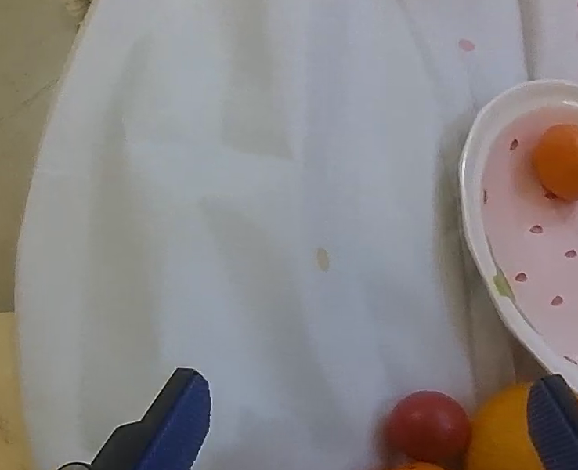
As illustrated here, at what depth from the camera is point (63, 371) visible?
19.6 centimetres

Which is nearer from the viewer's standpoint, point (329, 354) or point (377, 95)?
point (329, 354)

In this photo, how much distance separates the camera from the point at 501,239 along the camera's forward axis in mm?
227

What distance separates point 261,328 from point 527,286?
13.5cm

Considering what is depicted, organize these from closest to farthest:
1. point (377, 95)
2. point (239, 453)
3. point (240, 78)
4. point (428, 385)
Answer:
1. point (239, 453)
2. point (428, 385)
3. point (240, 78)
4. point (377, 95)

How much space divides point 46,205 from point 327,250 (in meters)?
0.151

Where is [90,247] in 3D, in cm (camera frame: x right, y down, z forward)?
(-9.5, 0.5, 21.6)

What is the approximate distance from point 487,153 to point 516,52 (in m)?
0.101

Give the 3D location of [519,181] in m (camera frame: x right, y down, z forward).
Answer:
(0.126, -0.031, 0.243)

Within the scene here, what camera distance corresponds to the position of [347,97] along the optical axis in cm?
23.6

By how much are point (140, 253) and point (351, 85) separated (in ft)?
0.438

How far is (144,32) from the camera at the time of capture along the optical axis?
0.814ft

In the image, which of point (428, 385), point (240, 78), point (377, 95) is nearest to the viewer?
point (428, 385)

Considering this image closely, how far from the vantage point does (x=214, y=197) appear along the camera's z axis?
19.7 centimetres

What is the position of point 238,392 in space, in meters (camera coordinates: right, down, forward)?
(-0.020, 0.059, 0.175)

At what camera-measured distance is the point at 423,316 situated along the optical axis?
201 mm

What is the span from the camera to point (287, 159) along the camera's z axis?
0.660 feet

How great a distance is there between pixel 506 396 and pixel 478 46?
0.699 feet

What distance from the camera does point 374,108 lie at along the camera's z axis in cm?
23.8

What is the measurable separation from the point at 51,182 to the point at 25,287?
0.056m

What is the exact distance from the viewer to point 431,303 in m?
0.204

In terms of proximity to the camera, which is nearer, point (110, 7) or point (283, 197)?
point (283, 197)

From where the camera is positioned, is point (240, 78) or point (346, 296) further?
point (240, 78)
